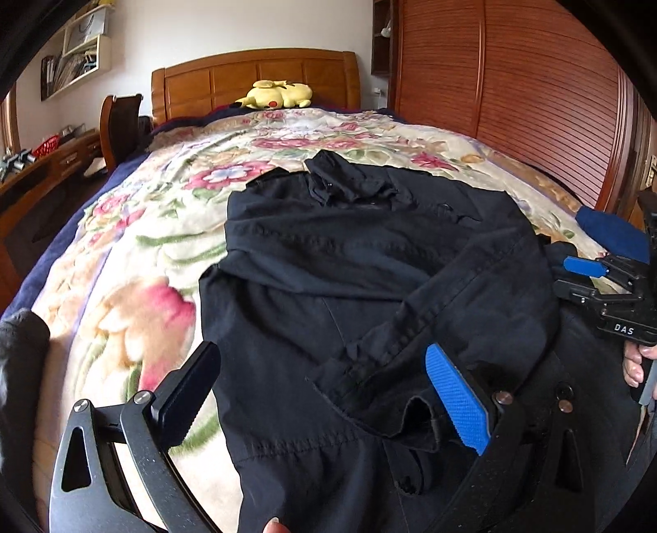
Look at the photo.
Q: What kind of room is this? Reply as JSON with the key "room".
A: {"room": "bedroom"}
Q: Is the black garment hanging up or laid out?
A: It's laid out on the bed, with a sleeve folded across the front.
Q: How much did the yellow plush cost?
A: Can't tell from a photo.
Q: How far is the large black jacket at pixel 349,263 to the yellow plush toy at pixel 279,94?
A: around 145.5 cm
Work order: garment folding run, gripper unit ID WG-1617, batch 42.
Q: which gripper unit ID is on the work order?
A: WG-1617
